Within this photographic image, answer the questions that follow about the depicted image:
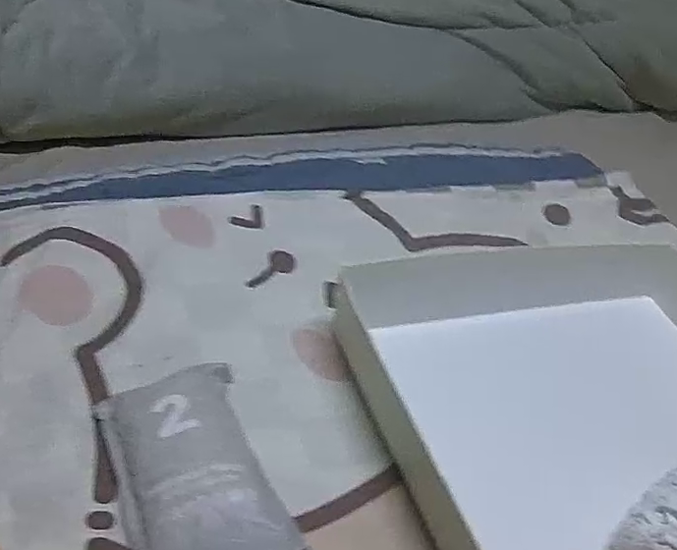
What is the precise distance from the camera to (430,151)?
0.670 metres

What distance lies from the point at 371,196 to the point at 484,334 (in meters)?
0.143

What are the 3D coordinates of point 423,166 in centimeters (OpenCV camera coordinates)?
(7.4, -9.6, 63.6)

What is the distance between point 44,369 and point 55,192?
0.202 metres

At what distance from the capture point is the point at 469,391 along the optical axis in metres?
0.430

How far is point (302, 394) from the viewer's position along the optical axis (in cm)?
41.5

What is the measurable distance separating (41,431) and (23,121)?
35.0cm

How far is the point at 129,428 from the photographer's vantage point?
35.9cm

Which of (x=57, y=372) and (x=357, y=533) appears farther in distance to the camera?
(x=57, y=372)

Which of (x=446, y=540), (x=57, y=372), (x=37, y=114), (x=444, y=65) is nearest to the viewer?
(x=446, y=540)

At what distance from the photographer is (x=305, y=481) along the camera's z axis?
0.364m

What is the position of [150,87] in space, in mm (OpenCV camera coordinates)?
(-165, -172, 632)

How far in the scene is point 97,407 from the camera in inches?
14.97

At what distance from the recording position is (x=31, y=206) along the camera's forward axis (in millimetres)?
475

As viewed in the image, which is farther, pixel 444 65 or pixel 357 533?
pixel 444 65

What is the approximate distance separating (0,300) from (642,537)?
390mm

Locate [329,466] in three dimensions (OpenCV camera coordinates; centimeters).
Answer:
(-0.5, 9.9, 37.5)

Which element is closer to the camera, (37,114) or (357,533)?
(357,533)

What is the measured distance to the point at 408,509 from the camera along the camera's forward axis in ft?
1.170

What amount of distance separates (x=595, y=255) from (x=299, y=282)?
210 mm

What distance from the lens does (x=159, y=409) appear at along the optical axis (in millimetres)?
364

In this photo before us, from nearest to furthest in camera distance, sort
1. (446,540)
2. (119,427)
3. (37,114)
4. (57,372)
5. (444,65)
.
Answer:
(446,540) → (119,427) → (57,372) → (37,114) → (444,65)

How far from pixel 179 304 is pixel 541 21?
55.3cm
